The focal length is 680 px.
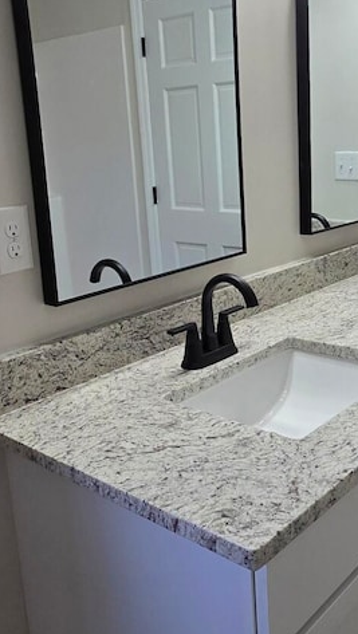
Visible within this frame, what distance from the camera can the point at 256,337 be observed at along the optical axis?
1.52m

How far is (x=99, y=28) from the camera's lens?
1.28 metres

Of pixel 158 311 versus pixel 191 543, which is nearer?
pixel 191 543

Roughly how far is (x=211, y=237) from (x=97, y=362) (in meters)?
0.43

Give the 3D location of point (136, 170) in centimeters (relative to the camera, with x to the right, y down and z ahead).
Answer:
(-9, -30, 139)

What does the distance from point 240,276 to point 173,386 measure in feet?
1.70

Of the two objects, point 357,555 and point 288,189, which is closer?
point 357,555

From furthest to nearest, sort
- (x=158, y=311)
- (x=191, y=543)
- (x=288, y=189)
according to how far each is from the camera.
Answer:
(x=288, y=189) > (x=158, y=311) > (x=191, y=543)

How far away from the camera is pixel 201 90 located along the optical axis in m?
1.50

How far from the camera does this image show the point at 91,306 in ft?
4.44

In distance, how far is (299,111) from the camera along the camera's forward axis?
180cm

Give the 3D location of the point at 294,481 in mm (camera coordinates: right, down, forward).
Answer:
(153, 216, 908)

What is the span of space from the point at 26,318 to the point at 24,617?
0.57 metres

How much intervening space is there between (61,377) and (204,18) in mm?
853

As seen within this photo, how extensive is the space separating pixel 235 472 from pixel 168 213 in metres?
0.68

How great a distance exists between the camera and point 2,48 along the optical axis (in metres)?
1.13

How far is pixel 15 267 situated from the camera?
121cm

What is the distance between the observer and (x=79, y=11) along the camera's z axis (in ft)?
4.05

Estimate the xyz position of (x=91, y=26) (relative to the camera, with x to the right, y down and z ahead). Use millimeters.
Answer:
(-165, -554, 1265)

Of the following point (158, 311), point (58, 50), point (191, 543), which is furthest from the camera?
point (158, 311)

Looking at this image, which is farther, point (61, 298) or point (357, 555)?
point (61, 298)

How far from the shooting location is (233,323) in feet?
5.36

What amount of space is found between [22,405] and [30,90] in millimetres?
550
